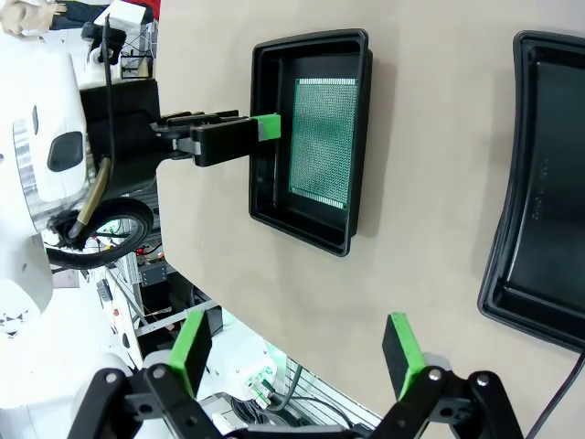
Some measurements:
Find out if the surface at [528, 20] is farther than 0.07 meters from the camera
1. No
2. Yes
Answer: 2
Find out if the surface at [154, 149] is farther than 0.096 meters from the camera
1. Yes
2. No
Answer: 1
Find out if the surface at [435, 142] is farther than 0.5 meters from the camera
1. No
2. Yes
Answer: 1
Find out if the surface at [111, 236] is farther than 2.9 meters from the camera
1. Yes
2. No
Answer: 2
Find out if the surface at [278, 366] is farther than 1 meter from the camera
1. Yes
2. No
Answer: 2
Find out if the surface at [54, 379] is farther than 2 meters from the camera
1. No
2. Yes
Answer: 2
